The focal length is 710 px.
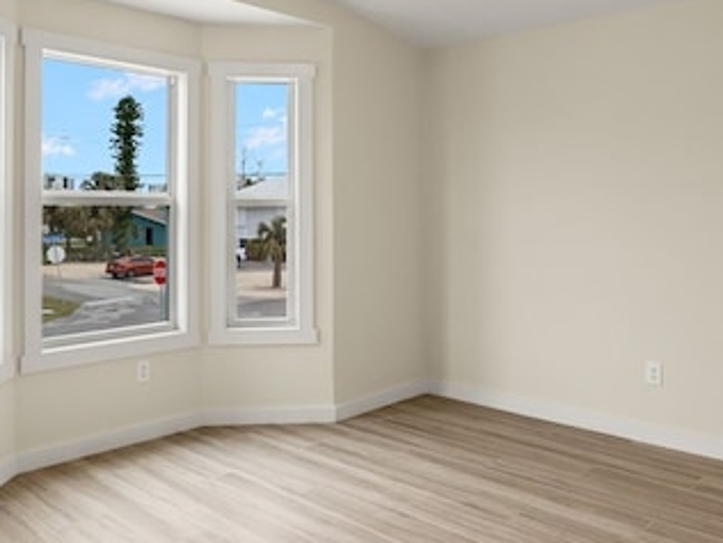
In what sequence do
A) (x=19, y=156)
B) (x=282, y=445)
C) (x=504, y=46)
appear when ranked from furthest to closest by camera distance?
(x=504, y=46), (x=282, y=445), (x=19, y=156)

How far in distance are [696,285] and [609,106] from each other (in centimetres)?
112

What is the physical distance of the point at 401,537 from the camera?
119 inches

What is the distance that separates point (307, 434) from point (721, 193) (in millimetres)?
2628

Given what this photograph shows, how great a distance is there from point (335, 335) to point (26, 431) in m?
1.88

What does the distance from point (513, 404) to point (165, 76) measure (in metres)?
3.08

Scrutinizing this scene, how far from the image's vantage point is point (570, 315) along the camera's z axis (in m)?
4.65

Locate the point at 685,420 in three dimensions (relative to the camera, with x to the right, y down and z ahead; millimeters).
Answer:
(1748, 797, 4286)

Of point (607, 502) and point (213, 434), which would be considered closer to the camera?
point (607, 502)

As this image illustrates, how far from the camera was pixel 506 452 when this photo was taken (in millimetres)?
4135

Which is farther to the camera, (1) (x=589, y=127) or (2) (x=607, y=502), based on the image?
(1) (x=589, y=127)

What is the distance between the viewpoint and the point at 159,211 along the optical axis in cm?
408

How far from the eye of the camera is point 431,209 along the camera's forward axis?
5.18 metres

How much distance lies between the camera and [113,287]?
3.91 m

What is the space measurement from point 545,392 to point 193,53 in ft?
10.1

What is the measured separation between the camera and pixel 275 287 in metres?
4.50

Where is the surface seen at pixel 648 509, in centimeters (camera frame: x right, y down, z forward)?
(124, 104, 346)

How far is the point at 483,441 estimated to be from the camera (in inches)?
170

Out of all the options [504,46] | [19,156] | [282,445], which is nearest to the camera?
[19,156]

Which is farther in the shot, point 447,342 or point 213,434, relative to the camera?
point 447,342

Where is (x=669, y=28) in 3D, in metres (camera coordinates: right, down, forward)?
(1.70, -1.38, 4.13)

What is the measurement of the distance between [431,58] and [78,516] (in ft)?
12.3

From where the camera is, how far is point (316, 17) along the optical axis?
4135mm
